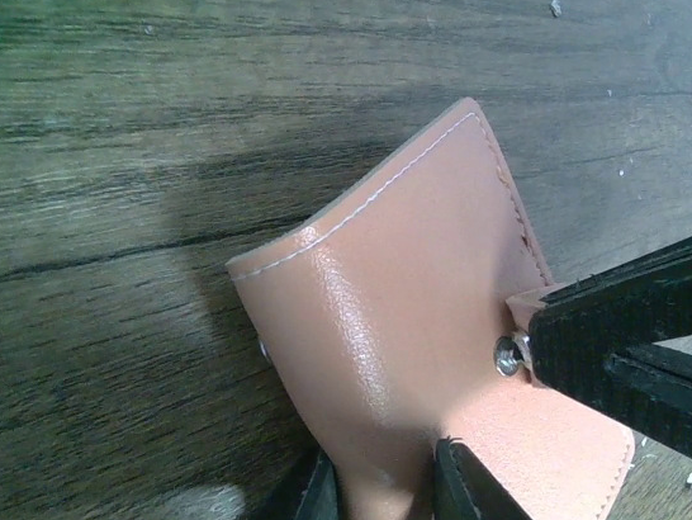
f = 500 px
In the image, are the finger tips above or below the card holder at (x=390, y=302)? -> below
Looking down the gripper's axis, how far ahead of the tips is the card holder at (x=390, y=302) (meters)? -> 0.008 meters
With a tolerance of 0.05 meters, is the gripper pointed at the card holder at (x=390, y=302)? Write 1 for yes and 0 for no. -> 1
